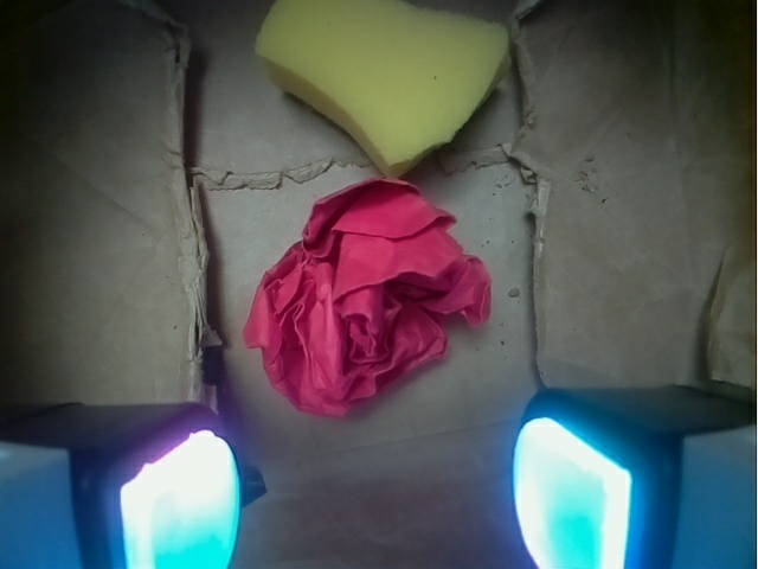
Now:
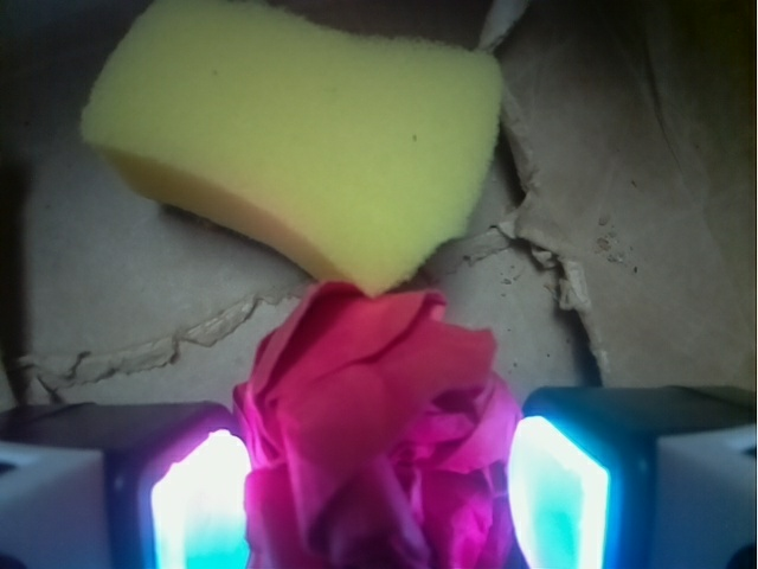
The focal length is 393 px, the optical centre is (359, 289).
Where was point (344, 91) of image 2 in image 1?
[399, 42]
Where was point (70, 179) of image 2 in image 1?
[233, 65]
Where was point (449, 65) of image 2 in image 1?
[471, 31]
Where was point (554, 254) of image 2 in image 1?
[534, 173]
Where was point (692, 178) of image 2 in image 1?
[683, 141]
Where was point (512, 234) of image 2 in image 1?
[509, 153]
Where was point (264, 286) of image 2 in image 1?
[338, 154]
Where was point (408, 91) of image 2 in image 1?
[438, 46]
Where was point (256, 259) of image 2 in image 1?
[336, 136]
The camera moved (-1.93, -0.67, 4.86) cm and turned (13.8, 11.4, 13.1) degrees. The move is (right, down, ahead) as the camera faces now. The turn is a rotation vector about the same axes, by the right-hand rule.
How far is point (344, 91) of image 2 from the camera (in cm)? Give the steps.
Same point in image 1: (399, 42)
Lens distortion: too large to triangulate
Estimated depth ≈ 5.7 cm
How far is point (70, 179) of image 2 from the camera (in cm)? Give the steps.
Same point in image 1: (233, 65)
Lens distortion: too large to triangulate
Estimated depth ≈ 7.5 cm
